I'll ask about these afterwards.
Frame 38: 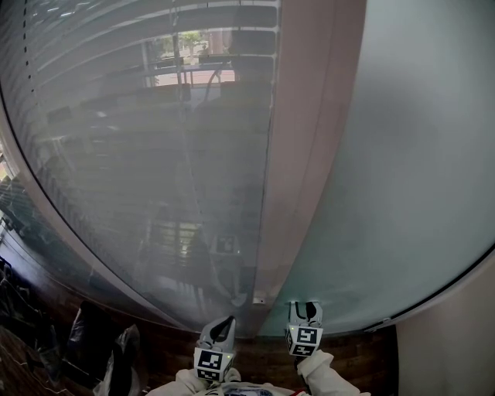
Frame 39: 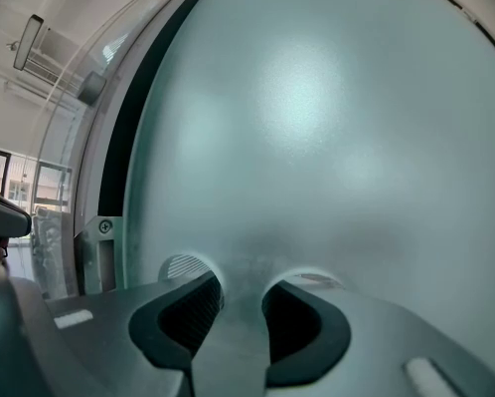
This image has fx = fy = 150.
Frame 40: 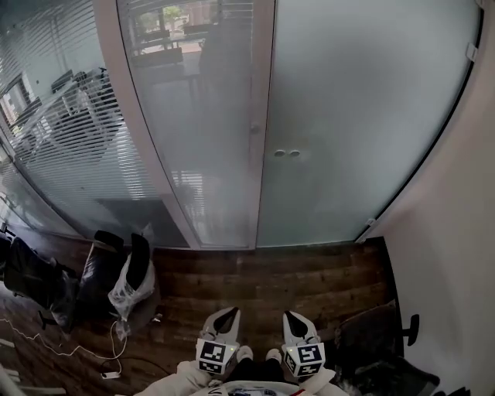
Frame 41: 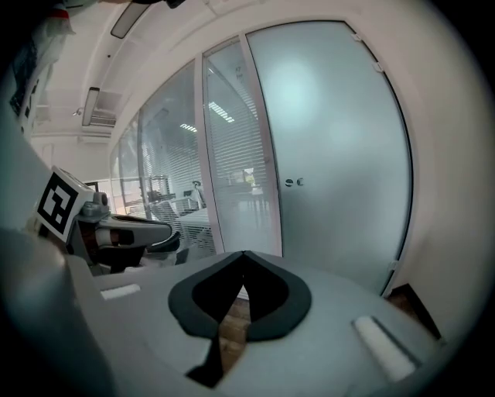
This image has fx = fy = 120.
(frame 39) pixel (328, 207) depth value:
0.097 m
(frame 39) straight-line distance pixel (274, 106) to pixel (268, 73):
0.038 m
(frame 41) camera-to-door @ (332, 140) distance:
0.489 m
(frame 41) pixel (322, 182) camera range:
0.545 m
